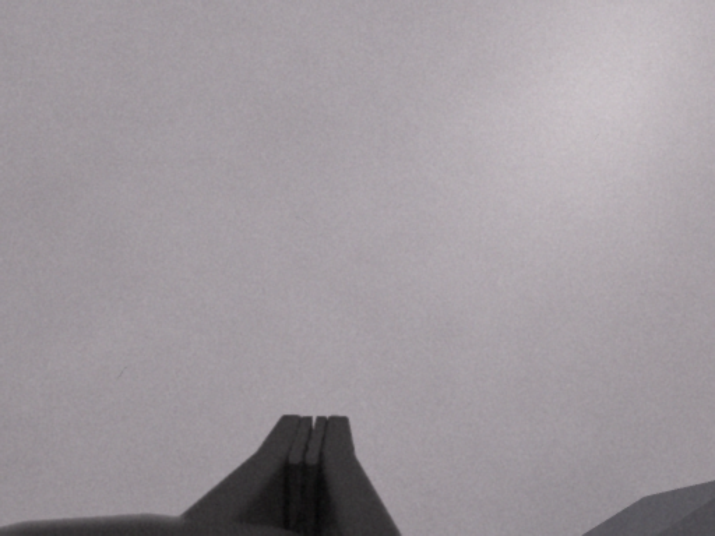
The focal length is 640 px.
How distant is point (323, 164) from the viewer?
221mm

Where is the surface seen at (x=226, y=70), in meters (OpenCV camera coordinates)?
(-0.049, -0.074, 0.237)

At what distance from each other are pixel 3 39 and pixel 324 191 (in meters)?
0.136

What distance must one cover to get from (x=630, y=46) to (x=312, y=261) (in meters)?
0.160

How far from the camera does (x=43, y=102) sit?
225 millimetres

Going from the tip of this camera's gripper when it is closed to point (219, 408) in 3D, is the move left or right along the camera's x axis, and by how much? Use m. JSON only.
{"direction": "left", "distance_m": 0.030}

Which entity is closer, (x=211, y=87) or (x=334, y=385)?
(x=334, y=385)

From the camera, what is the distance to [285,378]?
18.8 cm

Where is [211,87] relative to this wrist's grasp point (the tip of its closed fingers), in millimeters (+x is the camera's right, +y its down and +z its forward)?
(-44, -108, 93)

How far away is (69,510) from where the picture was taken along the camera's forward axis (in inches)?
6.64

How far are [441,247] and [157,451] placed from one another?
10.7 cm

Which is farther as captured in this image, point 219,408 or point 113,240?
point 113,240

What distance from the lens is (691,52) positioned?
0.256 metres

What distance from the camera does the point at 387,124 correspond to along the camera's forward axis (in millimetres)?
231

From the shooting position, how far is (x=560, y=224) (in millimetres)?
217

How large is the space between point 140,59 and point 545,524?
208mm

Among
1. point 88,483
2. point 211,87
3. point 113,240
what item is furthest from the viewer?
point 211,87

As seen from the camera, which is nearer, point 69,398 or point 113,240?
point 69,398

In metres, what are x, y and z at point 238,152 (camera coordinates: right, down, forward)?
(-0.042, -0.040, 0.221)

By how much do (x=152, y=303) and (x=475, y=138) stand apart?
125 mm

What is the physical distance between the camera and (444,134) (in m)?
0.230

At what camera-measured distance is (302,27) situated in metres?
0.249

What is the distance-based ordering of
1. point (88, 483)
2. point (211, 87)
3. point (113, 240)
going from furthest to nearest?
point (211, 87) → point (113, 240) → point (88, 483)

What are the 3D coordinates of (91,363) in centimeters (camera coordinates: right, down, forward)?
(-7.8, 2.8, 18.6)

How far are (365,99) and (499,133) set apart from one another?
5.1 cm

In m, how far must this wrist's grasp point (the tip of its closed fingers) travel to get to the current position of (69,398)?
0.084
